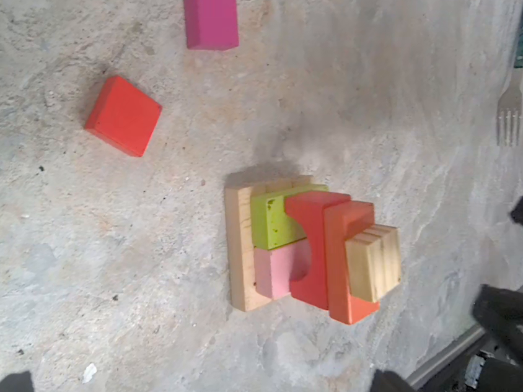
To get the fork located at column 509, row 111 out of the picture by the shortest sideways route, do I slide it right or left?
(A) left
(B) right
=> (B)
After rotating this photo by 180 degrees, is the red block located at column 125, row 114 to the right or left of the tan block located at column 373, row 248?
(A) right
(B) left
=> (A)
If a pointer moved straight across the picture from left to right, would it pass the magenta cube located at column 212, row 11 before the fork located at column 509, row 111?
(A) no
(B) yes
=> (B)
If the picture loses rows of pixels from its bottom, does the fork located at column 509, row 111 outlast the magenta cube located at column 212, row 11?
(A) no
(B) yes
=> (A)
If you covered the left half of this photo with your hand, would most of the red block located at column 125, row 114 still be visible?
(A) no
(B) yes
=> (A)
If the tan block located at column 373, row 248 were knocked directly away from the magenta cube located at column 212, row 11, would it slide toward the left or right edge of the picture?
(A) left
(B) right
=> (B)
